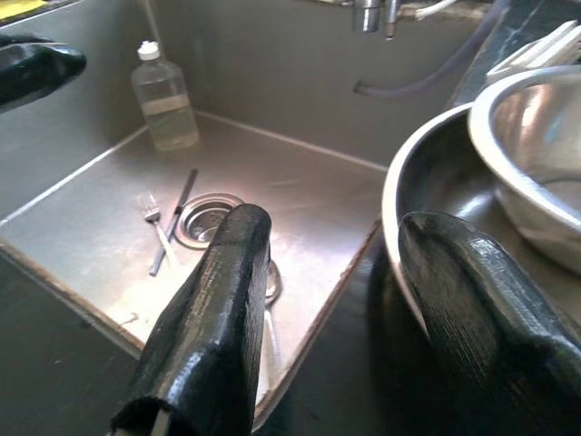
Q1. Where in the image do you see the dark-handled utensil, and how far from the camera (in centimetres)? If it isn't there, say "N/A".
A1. [177, 213], 50.7 cm

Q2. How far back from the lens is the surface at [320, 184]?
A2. about 51.9 cm

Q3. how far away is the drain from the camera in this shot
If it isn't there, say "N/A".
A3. about 50.8 cm

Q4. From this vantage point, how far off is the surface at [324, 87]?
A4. about 49.1 cm

